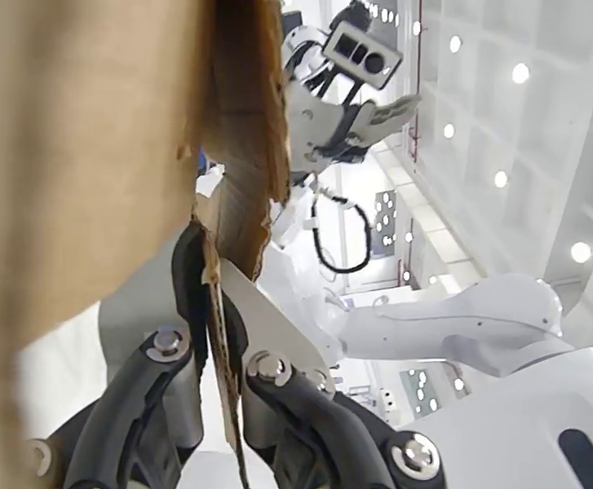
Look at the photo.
Input: Give me the range from the camera to the spot at (400, 438). Answer in centimetres. Just the number.
Output: 8
Input: Estimate the distance between the camera and the spot at (592, 81). Answer in centimetres. Just the number.
Output: 517
Input: Am I right that the spot at (449, 177) is closer to the camera than the spot at (519, 112), or not? Write 1 for yes and 0 for no.
Output: 0
Input: Please identify which of the spot at (303, 350) and the spot at (453, 67) is nearest the camera.
Output: spot at (303, 350)
Input: what is distance between the spot at (303, 350) and the spot at (449, 177)
Answer in centimetres. Just the number.
Output: 846
Input: How far from the spot at (453, 67) is the spot at (400, 438)? Answer in centimetres. Just the number.
Output: 823
